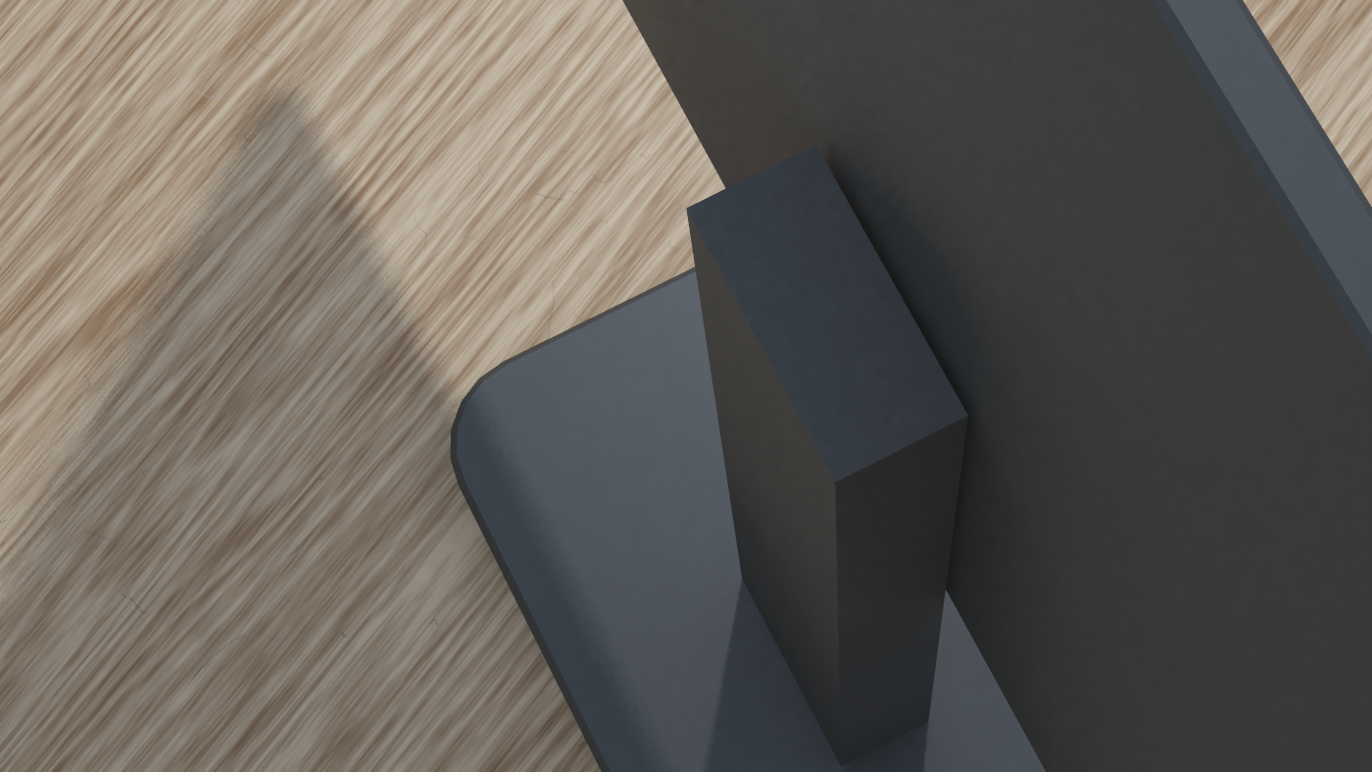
The surface at 111,263 has a depth from the camera of 81 cm.
When the surface at 1150,339 and the surface at 686,283 are compared by distance to the camera, the closer is the surface at 1150,339.
Looking through the camera, the surface at 304,20 is about 83 cm away.
The distance between the lens and the surface at 901,644 is 64 cm.
The 3D distance between the surface at 316,168 and the surface at 1150,339 comes to 48 cm.
The distance from the camera to the surface at 453,331 is 80 cm.
